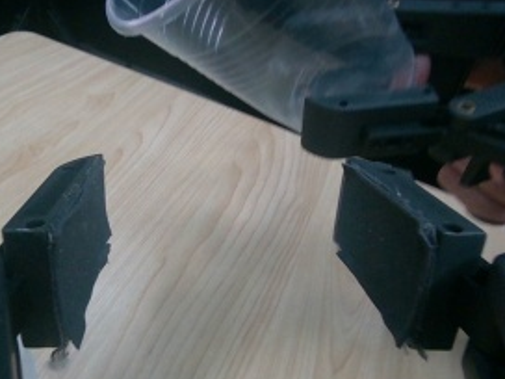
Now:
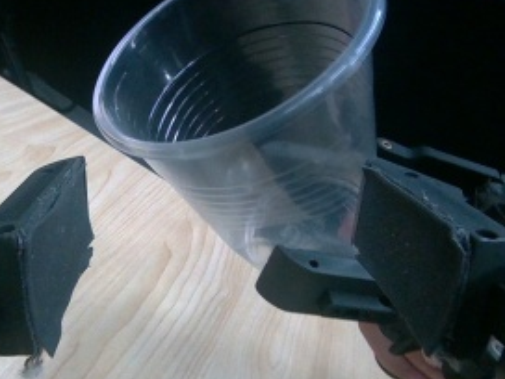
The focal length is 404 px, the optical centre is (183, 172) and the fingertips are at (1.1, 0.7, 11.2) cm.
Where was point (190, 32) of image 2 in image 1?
out of view
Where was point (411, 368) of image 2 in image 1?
[498, 206]
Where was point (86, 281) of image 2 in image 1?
[162, 205]
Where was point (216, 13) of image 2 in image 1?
out of view
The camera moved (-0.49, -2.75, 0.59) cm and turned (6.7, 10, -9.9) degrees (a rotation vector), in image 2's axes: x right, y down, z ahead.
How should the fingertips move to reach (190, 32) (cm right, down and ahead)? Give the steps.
In image 1: out of view, so can't triangulate
Estimated depth ≈ 12.6 cm
Right of the camera = (x - centre x) × depth / focal length = (190 - 183) × 12.6 / 404 = 0.2 cm
Down from the camera = (y - centre y) × depth / focal length = (32 - 172) × 12.6 / 404 = -4.4 cm
From the fingertips = (right, down, depth) - fingertips = (0.2, -4.4, 12.6) - (1.1, 0.7, 11.2) = (-0.9, -5.1, 1.4) cm
Between the fingers? no
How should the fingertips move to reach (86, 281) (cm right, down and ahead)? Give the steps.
In image 1: (162, 205)
Lens distortion: small
With the camera's turn undone = (162, 205) rotated by (-6.7, -10, 9.9) degrees = (79, 244)
Shift in y = 244 - 281 = -37 px
Pixels from centre = 244 - 172 = 72 px
Depth = (focal length × move down - pixels from centre × move ahead) / shift = (404 × (-2.75) - 72 × 0.59) / (-37) = (-1111 - 42.48) / (-37) = -1153.48 / (-37) = 31.2 cm
Right of the camera = (x - centre x) × depth / focal length = (86 - 183) × 31.2 / 404 = -7.5 cm
Down from the camera = (y - centre y) × depth / focal length = (281 - 172) × 31.2 / 404 = 8.4 cm
From the fingertips = (right, down, depth) - fingertips = (-7.5, 8.4, 31.2) - (1.1, 0.7, 11.2) = (-8.6, 7.7, 20.0) cm
Between the fingers? no
